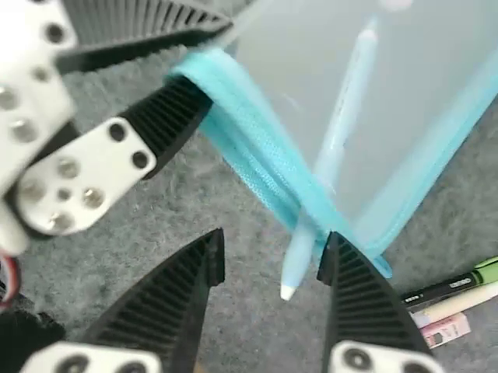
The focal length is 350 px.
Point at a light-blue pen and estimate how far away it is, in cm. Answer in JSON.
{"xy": [343, 120], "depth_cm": 24.3}
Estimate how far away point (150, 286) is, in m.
0.10
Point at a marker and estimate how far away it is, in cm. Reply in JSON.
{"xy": [485, 272], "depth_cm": 27.0}
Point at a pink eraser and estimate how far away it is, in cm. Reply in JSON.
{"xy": [454, 326], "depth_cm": 27.3}
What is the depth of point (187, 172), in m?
0.25
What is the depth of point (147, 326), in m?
0.09
